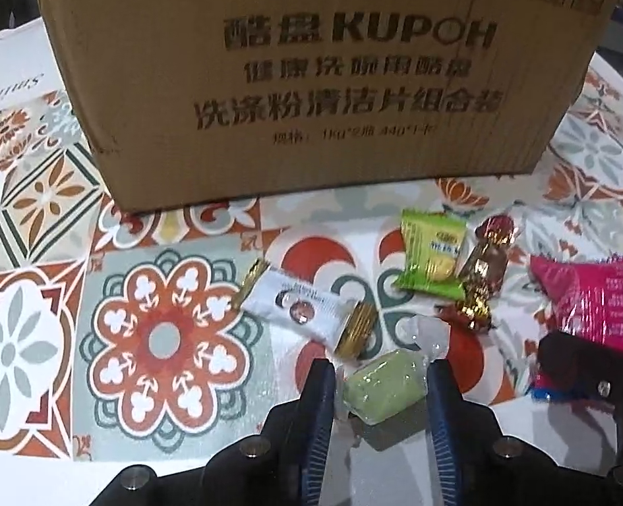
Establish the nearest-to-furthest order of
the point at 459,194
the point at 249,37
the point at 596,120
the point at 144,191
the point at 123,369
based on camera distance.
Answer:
1. the point at 249,37
2. the point at 123,369
3. the point at 144,191
4. the point at 459,194
5. the point at 596,120

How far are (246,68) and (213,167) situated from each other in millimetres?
53

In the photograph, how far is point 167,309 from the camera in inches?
6.63

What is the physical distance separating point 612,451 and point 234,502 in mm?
159

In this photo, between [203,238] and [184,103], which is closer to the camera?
[184,103]

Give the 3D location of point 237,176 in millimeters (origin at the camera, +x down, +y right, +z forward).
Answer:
(-36, -35, 186)

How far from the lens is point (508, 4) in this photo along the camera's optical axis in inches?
4.76

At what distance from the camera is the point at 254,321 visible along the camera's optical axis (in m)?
0.17

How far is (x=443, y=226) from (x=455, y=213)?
0.067 ft

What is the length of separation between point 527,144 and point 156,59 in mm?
183

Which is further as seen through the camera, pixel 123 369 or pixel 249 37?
pixel 123 369

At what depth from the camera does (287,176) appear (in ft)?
0.63

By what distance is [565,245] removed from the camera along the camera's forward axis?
184 millimetres

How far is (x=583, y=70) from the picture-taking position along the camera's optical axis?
5.78 inches

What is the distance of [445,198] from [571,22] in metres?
0.11

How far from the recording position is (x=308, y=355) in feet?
0.51

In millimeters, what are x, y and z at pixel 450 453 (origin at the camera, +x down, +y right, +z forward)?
(41, 27, 72)

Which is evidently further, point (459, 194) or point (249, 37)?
point (459, 194)

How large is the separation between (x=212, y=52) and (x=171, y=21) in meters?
0.02

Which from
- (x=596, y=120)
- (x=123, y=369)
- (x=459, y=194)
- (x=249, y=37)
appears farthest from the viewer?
(x=596, y=120)

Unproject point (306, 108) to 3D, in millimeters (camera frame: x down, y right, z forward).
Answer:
(-59, -3, 159)

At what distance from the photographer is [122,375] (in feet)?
0.50

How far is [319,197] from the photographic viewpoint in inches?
7.99
